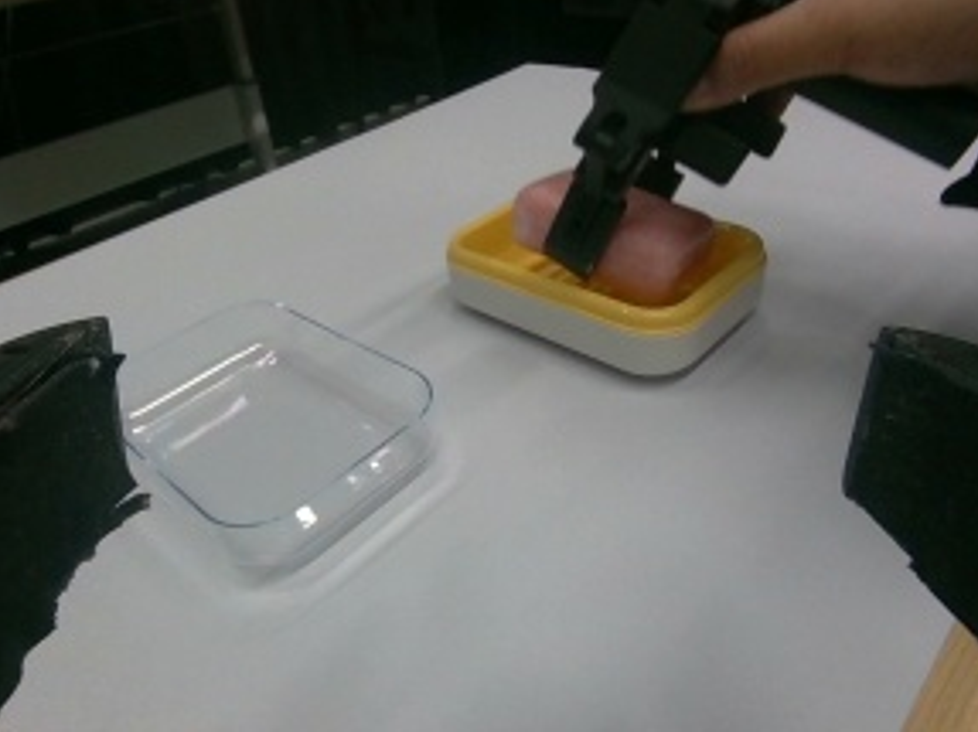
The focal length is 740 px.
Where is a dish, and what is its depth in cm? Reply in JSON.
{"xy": [615, 325], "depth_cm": 29.8}
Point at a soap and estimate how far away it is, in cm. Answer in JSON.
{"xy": [649, 240], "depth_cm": 30.0}
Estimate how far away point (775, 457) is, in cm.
26.4
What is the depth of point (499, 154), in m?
0.55
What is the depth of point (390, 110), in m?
2.44
